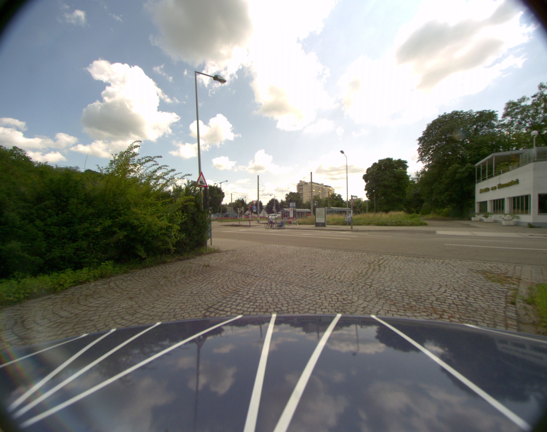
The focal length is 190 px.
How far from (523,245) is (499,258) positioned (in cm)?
565

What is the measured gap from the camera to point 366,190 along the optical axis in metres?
67.0

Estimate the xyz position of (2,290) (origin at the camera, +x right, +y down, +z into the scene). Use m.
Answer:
(-5.15, 1.37, 3.64)

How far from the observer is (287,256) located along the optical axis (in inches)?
306

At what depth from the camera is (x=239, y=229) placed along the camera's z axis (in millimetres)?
23356

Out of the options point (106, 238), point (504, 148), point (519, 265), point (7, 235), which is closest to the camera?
point (7, 235)

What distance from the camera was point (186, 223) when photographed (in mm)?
7488

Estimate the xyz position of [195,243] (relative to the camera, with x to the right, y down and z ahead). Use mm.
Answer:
(-3190, 1041, 7730)

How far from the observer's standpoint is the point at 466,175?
2568 centimetres

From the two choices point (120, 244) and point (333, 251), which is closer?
point (120, 244)

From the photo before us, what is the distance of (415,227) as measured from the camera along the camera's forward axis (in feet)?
63.6

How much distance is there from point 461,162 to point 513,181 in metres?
13.1

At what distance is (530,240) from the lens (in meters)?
11.7

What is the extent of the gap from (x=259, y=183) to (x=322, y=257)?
124 ft

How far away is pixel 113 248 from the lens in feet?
18.5

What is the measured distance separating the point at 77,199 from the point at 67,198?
275 mm

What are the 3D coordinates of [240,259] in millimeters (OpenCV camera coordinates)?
(-1313, 1591, 7354)

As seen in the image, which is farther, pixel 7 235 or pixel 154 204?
pixel 154 204

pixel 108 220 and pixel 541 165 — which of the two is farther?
pixel 541 165

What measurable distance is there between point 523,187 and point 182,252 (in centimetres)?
2501

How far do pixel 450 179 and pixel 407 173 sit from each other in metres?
32.5

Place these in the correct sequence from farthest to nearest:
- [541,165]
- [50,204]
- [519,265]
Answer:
1. [541,165]
2. [519,265]
3. [50,204]

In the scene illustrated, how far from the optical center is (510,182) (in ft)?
56.4
